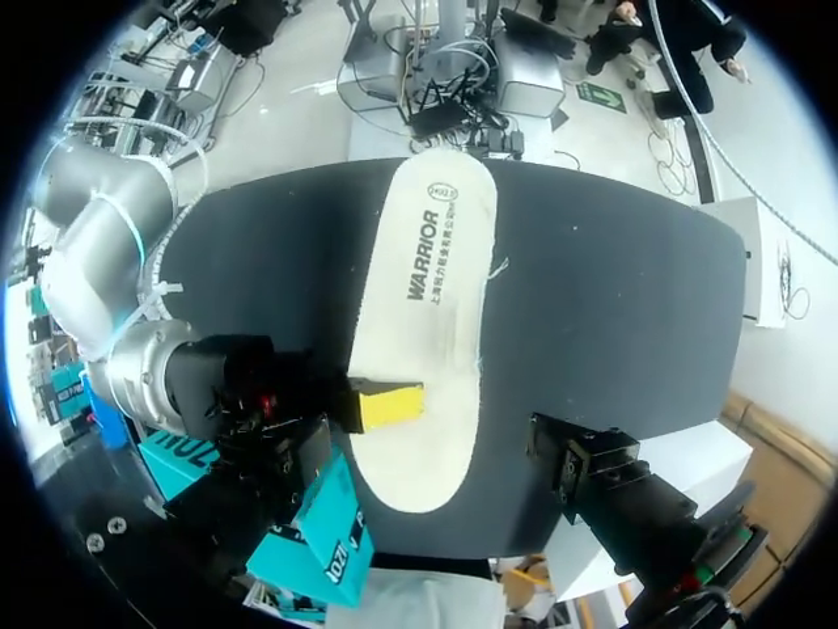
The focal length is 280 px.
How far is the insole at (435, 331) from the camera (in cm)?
15.7
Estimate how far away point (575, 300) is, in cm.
30.7
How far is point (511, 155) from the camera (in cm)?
80.4
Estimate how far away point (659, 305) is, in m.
0.298
